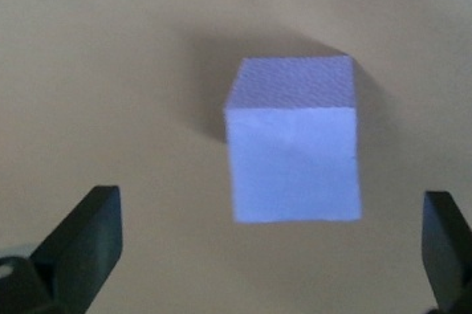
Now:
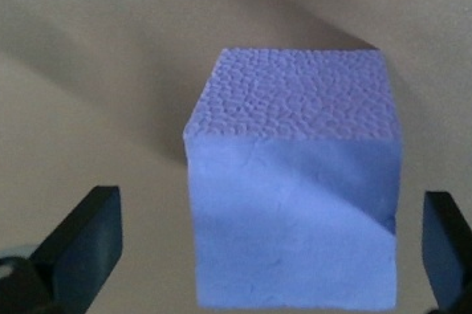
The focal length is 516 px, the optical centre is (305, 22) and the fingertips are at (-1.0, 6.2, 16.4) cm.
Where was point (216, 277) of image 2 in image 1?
[248, 201]
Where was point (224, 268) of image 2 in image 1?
[252, 195]
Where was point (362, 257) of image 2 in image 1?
[337, 185]
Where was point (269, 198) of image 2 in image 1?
[277, 148]
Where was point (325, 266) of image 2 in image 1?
[315, 191]
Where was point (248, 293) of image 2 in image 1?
[268, 211]
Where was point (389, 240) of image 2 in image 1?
[353, 171]
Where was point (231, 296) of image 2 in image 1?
[257, 213]
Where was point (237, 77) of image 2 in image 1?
[256, 76]
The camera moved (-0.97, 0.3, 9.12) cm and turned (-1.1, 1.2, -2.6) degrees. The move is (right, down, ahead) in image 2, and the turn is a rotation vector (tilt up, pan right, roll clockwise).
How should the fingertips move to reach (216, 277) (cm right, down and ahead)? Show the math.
In image 1: (248, 201)
Lens distortion: small
Without the rotation = (248, 201) rotated by (1.1, -1.2, 2.6) degrees = (230, 187)
Parallax in y = 187 - 277 = -90 px
Pixels from centre = 187 - 22 = 165 px
Depth = (focal length * move down - pixels from centre * move ahead) / parallax = (516 * 0.3 - 165 * 9.12) / (-90) = (154.8 - 1504.8) / (-90) = -1350 / (-90) = 15.0 cm
Right of the camera = (x - centre x) * depth / focal length = (216 - 305) * 15.0 / 516 = -2.6 cm
Down from the camera = (y - centre y) * depth / focal length = (277 - 22) * 15.0 / 516 = 7.4 cm
From the fingertips = (right, down, depth) - fingertips = (-2.6, 7.4, 15.0) - (-1.0, 6.2, 16.4) = (-1.6, 1.2, -1.4) cm
If I closed now, would that point be between the fingertips? maybe
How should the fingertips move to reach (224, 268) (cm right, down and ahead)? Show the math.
In image 1: (252, 195)
Lens distortion: small
Without the rotation = (252, 195) rotated by (1.1, -1.2, 2.6) degrees = (234, 182)
Parallax in y = 182 - 268 = -86 px
Pixels from centre = 182 - 22 = 160 px
Depth = (focal length * move down - pixels from centre * move ahead) / parallax = (516 * 0.3 - 160 * 9.12) / (-86) = (154.8 - 1459.2) / (-86) = -1304.4 / (-86) = 15.2 cm
Right of the camera = (x - centre x) * depth / focal length = (224 - 305) * 15.2 / 516 = -2.4 cm
Down from the camera = (y - centre y) * depth / focal length = (268 - 22) * 15.2 / 516 = 7.2 cm
From the fingertips = (right, down, depth) - fingertips = (-2.4, 7.2, 15.2) - (-1.0, 6.2, 16.4) = (-1.4, 1.0, -1.2) cm
If I closed now, would that point be between the fingertips? yes
